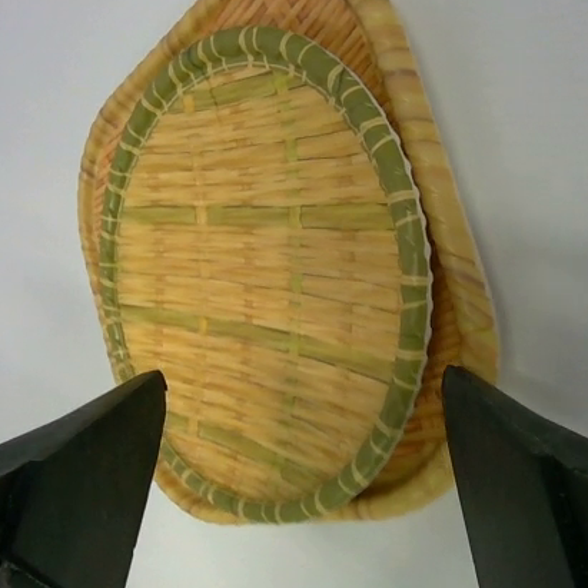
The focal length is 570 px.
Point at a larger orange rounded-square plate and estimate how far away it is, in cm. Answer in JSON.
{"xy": [462, 306], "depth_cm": 15.1}
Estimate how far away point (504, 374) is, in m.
0.167
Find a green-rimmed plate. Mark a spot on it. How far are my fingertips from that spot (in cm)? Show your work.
Where the fingertips would meet: at (303, 382), depth ≈ 14.9 cm
Green-rimmed plate: at (265, 278), depth ≈ 20.1 cm
Forward = object depth - fingertip depth = 20.1 - 14.9 = 5.2 cm
Right of the fingertips ≈ -1.5 cm
Down from the fingertips ≈ -3.0 cm
Straight-line distance = sqrt(forward^2 + right^2 + down^2) = sqrt(5.2^2 + (-1.5)^2 + (-3.0)^2) = 6.2 cm
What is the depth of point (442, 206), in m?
0.151
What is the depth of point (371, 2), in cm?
15.8
